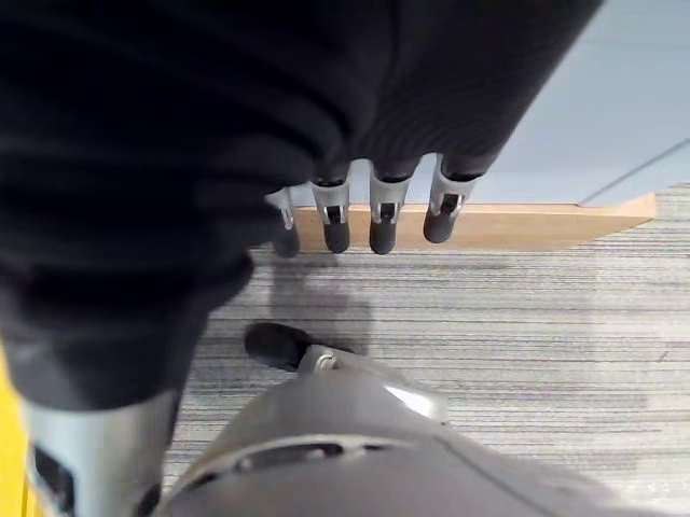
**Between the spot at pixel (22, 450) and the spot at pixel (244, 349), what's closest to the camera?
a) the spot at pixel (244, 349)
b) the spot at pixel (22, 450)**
b)

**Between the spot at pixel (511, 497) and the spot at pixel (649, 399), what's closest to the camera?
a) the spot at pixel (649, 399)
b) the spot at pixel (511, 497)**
b)

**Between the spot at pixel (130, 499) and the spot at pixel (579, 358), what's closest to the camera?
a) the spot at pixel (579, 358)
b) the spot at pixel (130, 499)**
b)

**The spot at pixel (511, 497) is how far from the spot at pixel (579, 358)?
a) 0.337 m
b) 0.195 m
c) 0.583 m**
c)

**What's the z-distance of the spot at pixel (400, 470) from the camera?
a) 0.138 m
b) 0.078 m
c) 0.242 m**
b)

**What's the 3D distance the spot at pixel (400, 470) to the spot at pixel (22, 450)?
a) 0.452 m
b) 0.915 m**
a)

